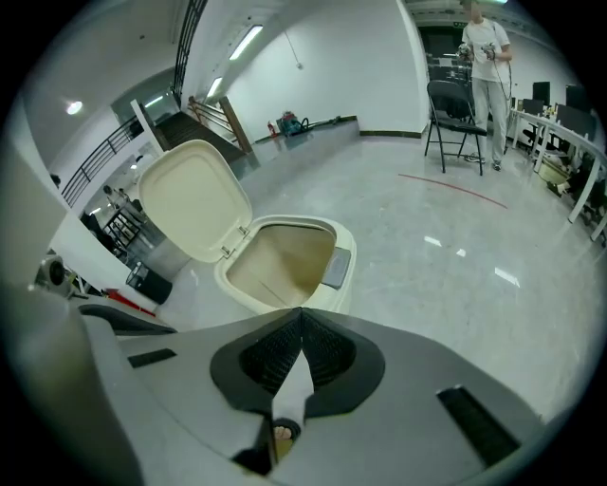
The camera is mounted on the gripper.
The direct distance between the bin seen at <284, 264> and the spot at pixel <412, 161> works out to 4.9 ft.
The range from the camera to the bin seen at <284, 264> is 1.6 ft.
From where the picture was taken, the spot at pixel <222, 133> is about 9.8 ft away.
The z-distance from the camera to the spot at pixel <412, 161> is 3.5 ft.
